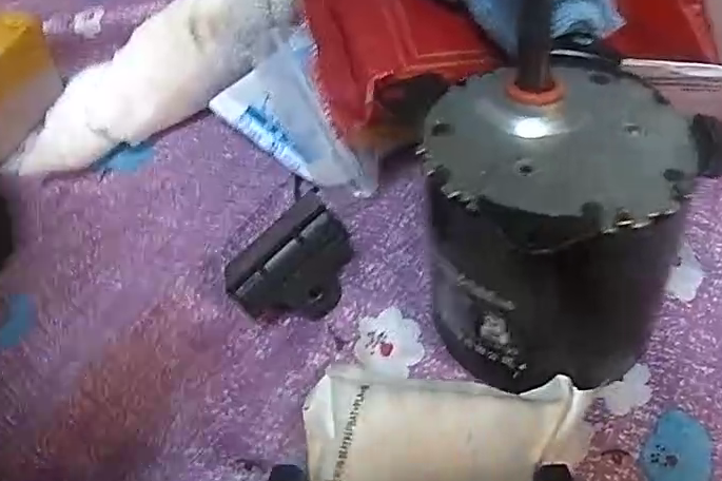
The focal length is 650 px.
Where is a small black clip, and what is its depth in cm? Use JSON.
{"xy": [286, 261], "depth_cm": 15.6}
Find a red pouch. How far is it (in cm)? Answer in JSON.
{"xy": [381, 13], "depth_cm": 16.5}
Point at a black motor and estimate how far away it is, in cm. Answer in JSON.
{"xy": [551, 257], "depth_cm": 11.5}
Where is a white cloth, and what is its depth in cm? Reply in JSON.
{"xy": [171, 65], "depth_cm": 20.9}
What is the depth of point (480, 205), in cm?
11.5
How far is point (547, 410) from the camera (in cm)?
13.3
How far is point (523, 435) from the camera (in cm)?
12.8
